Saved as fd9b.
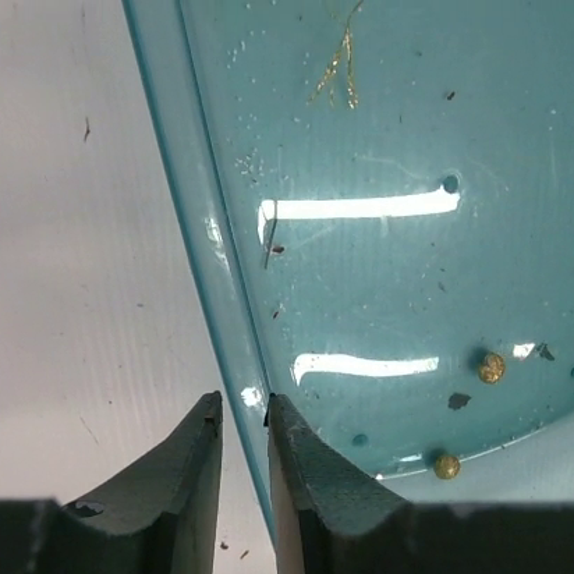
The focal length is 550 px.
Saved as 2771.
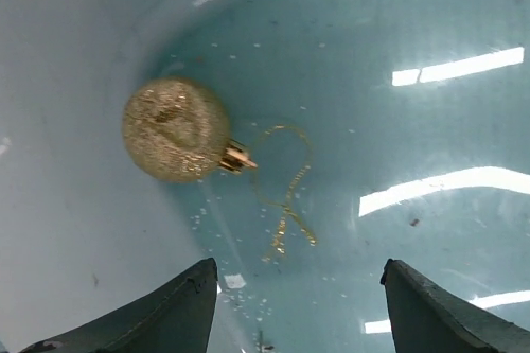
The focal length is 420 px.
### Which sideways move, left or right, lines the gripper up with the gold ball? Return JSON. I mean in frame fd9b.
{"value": "right"}

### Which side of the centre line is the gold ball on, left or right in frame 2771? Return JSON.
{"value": "left"}

